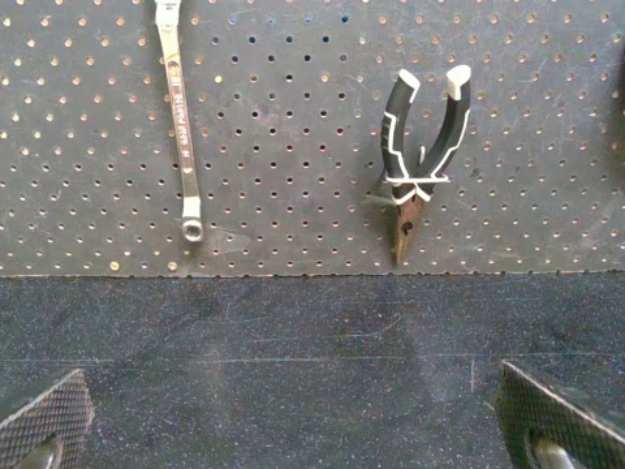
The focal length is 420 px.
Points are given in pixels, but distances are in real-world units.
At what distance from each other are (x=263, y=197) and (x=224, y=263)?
2.86 inches

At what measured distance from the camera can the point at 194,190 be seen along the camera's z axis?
336 mm

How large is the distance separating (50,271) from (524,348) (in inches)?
15.57

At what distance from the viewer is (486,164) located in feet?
1.140

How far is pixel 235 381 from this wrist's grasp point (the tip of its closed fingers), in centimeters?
19.9

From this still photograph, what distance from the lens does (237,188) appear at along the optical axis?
340 mm

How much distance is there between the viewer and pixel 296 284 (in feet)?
1.224

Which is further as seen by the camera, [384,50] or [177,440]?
[384,50]

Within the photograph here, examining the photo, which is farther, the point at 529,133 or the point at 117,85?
the point at 529,133

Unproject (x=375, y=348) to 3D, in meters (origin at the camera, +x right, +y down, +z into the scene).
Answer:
(0.045, 0.083, 0.311)

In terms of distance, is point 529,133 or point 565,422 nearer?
point 565,422

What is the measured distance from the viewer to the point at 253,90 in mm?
308

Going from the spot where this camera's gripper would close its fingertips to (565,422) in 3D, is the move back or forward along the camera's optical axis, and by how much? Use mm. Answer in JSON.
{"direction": "back", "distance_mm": 23}

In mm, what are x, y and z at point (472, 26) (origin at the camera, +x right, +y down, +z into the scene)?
(111, -145, 302)

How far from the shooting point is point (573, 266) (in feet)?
1.296

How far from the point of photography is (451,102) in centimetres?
28.3

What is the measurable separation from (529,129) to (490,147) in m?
0.031

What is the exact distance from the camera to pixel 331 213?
14.03 inches

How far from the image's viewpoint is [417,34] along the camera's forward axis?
0.988ft

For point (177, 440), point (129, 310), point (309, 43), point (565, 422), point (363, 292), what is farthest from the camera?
point (363, 292)

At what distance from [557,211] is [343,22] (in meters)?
0.238

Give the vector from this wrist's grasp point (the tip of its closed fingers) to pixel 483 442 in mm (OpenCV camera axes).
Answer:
(106, 85, 155)

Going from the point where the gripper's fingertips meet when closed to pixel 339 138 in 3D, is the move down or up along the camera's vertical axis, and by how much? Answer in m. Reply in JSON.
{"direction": "up", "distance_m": 0.110}

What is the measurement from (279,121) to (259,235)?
0.097m

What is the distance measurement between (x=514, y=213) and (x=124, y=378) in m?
0.332

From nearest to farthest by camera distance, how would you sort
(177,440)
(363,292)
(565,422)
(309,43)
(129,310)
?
(565,422) < (177,440) < (309,43) < (129,310) < (363,292)

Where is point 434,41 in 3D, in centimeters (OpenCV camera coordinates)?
(8.5, -13.7, 30.4)
